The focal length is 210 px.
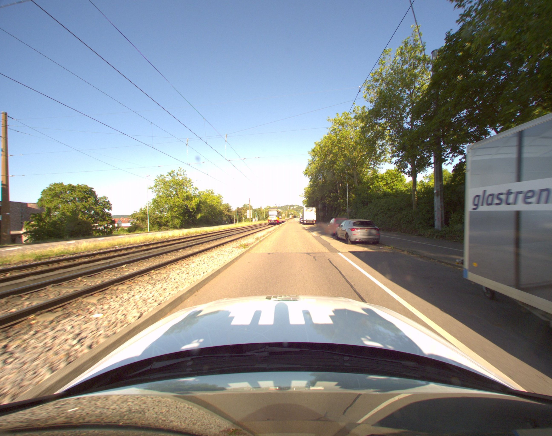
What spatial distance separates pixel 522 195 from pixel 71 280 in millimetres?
8657

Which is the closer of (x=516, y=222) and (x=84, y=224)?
(x=516, y=222)

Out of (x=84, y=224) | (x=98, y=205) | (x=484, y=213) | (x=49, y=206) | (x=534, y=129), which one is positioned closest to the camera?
(x=534, y=129)

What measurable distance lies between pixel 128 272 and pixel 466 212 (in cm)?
795

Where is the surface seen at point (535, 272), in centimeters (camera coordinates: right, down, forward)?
(293, 63, 237)

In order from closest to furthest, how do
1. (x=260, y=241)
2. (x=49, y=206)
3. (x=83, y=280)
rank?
1. (x=83, y=280)
2. (x=260, y=241)
3. (x=49, y=206)

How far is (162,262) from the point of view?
23.7ft

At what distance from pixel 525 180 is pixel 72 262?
1201 cm

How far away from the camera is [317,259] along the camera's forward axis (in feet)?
24.4

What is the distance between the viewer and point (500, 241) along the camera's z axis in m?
2.78

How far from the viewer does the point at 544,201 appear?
7.45 ft

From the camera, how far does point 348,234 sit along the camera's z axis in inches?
451

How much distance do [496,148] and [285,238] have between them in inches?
502

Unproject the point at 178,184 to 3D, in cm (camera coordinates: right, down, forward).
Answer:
(-2272, -708, 4621)

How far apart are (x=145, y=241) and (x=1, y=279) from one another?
9.16 m

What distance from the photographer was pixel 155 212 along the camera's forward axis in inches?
1762

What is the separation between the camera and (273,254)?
27.8 ft

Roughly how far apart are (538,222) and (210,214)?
269 feet

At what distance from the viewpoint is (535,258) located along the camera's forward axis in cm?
235

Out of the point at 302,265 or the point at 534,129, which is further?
the point at 302,265

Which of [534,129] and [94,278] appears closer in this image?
[534,129]

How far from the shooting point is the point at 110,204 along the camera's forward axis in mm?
42413

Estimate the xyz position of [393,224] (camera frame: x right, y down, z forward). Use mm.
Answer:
(9596, 670, 17522)
